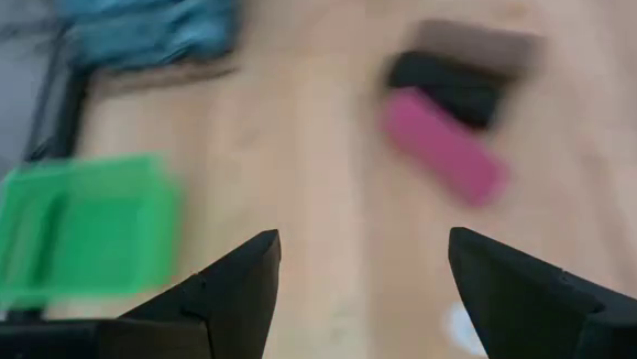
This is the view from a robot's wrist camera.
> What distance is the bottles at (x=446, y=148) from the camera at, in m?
0.264
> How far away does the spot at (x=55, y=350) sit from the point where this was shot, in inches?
1.4
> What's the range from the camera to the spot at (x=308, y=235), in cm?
30.4
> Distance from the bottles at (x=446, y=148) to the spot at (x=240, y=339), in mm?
227
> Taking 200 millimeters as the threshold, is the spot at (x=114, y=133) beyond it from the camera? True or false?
true
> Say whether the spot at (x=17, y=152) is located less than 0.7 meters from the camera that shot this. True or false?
true
